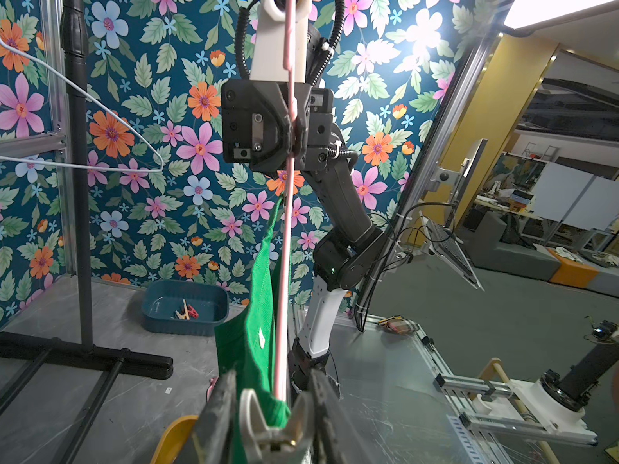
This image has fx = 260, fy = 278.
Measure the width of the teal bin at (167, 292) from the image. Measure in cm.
17.1
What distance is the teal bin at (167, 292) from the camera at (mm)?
873
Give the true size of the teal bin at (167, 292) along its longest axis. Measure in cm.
25.7
